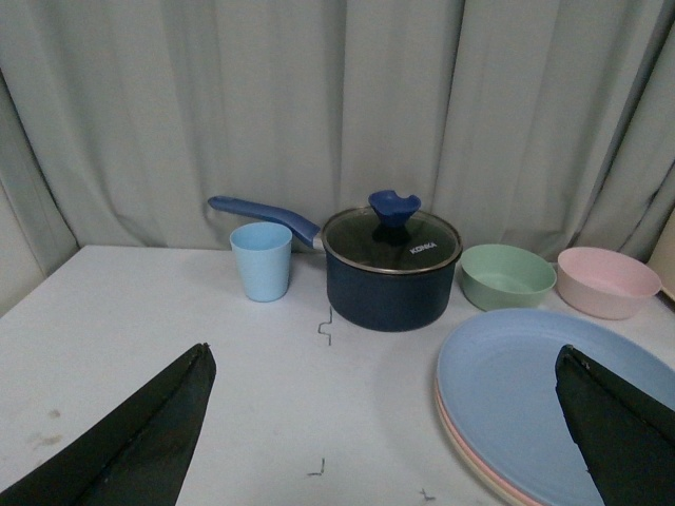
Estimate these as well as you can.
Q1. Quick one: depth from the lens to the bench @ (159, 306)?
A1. 0.537 m

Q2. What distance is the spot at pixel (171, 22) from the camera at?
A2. 0.460 m

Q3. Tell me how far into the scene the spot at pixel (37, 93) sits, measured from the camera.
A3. 0.502 m

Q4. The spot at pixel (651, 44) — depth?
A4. 0.470 m

